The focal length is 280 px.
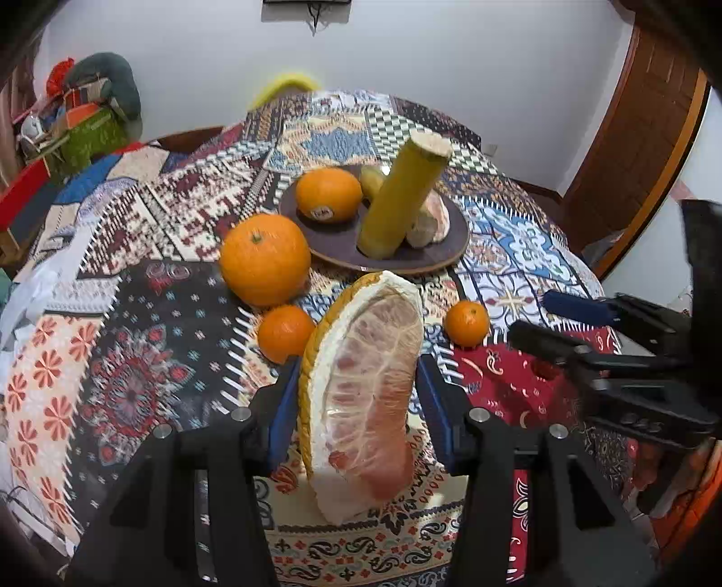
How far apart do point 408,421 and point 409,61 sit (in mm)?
1557

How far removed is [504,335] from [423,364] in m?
0.131

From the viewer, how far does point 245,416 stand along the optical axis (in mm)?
72

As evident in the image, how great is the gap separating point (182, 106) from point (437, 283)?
5.255 ft

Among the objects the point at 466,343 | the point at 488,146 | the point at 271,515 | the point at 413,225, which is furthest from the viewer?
the point at 488,146

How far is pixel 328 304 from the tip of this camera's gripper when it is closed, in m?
0.082

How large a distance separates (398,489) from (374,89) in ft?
5.133

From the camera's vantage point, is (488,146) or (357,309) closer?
(357,309)

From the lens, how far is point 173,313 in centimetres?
16.4

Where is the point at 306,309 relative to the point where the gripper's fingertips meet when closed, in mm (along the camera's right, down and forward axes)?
(-40, -21, 69)

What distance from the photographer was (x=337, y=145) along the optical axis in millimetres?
435

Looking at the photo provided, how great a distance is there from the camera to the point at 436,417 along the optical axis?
0.081 metres

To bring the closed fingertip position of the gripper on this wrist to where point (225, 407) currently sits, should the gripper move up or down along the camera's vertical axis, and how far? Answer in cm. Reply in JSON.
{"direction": "down", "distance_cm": 2.9}

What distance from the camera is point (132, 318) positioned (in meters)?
0.154

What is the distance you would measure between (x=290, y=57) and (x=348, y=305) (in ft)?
4.792

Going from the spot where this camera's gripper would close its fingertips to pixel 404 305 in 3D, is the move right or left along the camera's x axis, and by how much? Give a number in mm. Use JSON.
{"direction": "right", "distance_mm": 18}

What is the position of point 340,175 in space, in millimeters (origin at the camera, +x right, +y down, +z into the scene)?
(-20, -107, 243)

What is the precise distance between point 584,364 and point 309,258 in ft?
0.594

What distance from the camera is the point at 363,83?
1137 millimetres

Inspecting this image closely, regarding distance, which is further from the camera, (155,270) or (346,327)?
(155,270)

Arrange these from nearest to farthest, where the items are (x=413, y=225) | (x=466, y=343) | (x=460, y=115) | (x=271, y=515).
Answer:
(x=271, y=515) < (x=466, y=343) < (x=413, y=225) < (x=460, y=115)

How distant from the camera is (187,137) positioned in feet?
2.205

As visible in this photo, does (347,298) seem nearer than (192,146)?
Yes

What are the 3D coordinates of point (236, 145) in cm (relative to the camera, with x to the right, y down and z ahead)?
(-23.3, -27.0, 42.5)

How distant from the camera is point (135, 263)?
0.192m

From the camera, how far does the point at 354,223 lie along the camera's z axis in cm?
26.9

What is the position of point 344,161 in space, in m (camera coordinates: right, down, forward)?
(-0.027, -0.201, 0.396)
